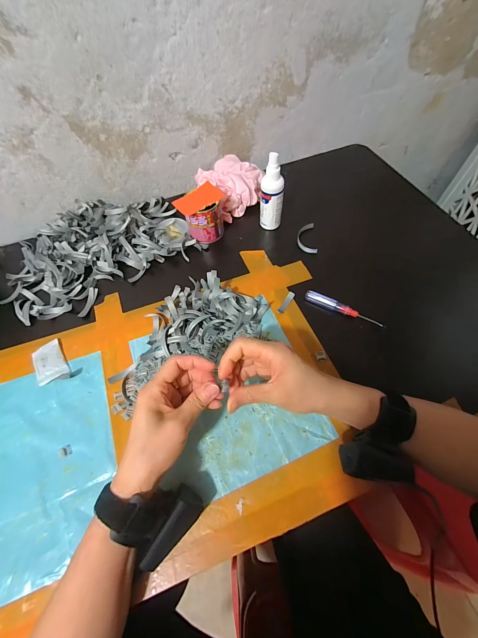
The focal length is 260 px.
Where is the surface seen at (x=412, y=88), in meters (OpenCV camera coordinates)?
(0.383, -0.506, 0.568)

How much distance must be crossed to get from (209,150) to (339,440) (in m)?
0.554

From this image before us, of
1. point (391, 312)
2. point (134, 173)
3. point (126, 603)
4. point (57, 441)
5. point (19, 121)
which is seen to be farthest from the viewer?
point (391, 312)

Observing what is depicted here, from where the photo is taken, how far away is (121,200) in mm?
531

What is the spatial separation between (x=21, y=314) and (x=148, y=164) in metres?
0.350

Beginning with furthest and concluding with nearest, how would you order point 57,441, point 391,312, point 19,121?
point 391,312 > point 19,121 > point 57,441

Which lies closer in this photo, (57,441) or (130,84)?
(57,441)

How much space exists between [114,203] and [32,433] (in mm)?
432

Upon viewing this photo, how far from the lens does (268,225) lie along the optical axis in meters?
0.484

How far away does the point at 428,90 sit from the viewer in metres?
0.581

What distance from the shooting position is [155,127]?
454 mm

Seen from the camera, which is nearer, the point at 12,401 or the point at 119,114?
the point at 12,401

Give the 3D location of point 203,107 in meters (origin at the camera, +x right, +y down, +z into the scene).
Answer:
(-0.063, -0.372, 0.454)

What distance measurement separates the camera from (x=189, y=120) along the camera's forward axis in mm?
463

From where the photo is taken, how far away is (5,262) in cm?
50.2

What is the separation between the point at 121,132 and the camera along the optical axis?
1.454ft

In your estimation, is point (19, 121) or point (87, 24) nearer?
point (87, 24)

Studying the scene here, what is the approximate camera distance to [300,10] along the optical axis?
39.7 cm

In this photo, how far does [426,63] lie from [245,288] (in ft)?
2.024

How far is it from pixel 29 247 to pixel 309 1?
0.627 m

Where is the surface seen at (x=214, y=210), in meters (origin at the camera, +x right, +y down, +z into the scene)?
(-0.041, -0.183, 0.436)

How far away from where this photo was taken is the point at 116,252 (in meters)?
0.468

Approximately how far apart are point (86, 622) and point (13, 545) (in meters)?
0.139
